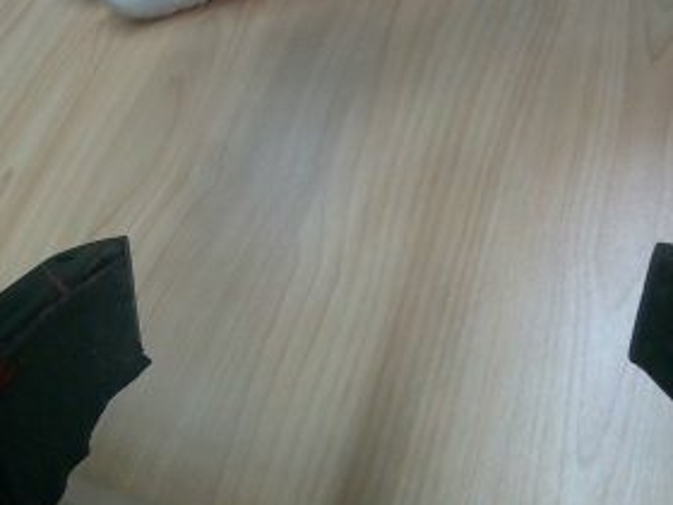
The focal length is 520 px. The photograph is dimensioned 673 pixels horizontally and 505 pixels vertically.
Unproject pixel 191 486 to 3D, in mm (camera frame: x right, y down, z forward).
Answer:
(-55, 89, 198)

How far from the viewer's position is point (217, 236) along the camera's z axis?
0.234 metres

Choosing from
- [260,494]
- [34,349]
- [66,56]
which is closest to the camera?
[34,349]

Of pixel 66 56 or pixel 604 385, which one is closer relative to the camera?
pixel 604 385

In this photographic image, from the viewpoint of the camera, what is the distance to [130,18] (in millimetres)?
286

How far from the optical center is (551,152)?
0.231 metres

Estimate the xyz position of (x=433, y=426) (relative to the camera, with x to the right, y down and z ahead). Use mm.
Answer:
(36, 65, 197)

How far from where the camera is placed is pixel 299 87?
25.8cm

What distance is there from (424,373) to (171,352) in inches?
4.07

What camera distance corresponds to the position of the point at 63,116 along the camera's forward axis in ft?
0.876

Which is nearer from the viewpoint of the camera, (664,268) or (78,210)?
(664,268)

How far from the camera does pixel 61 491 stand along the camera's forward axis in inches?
2.76

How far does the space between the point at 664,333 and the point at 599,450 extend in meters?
0.128

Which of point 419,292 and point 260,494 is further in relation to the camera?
point 419,292

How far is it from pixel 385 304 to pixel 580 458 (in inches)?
3.54

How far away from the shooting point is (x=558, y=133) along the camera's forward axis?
0.768 feet

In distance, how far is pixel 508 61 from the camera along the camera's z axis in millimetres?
250

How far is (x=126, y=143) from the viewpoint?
0.257 meters

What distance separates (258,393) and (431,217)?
0.337ft

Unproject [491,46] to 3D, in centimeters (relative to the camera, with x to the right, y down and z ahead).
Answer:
(7.6, -10.1, 25.4)

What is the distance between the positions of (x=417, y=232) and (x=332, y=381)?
72 mm

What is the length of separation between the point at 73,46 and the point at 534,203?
255 mm

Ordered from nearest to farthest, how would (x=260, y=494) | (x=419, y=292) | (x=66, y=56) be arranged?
(x=260, y=494) → (x=419, y=292) → (x=66, y=56)
